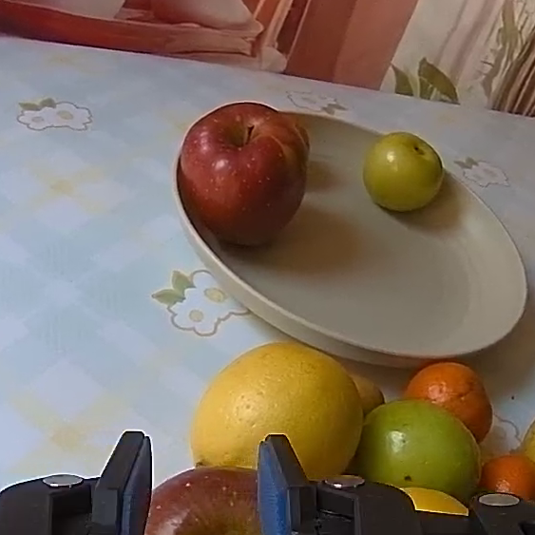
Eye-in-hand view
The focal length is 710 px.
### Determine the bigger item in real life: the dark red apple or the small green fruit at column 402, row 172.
the dark red apple

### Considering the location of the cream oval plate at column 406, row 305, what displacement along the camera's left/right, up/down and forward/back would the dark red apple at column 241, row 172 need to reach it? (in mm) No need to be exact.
right by 86 millimetres, then down by 61 millimetres, then forward by 35 millimetres

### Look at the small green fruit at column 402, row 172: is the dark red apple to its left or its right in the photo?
left

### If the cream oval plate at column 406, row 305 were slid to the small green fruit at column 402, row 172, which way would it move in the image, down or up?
up

